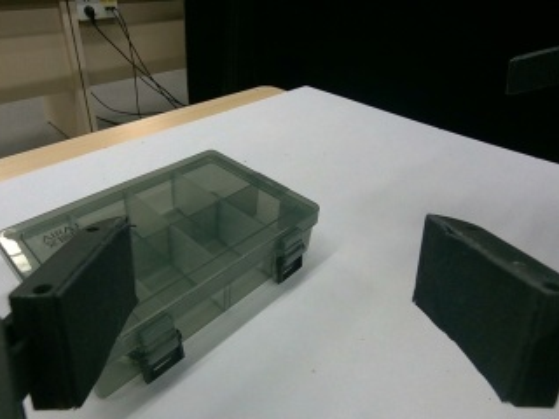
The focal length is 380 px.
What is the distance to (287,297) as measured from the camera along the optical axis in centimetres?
28.4

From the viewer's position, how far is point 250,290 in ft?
0.916

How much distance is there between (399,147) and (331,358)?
35.0cm

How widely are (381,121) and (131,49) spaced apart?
142.1 cm

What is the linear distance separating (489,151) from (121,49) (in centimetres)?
157.1

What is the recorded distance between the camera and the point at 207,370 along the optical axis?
0.229m

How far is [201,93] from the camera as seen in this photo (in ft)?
5.172

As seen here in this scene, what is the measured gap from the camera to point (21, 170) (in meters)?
0.431

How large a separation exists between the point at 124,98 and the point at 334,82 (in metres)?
1.540

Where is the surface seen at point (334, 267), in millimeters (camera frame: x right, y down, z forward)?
(44, 48, 316)

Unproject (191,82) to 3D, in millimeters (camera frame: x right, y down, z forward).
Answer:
(-368, -526, 1546)

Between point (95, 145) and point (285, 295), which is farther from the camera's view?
point (95, 145)

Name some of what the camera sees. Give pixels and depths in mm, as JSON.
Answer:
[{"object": "box", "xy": [165, 243], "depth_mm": 277}]

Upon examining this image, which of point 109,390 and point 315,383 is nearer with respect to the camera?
point 109,390

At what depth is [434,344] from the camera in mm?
264

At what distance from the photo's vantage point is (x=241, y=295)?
272 millimetres

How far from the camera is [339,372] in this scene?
238 mm

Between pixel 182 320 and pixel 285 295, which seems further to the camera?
pixel 285 295
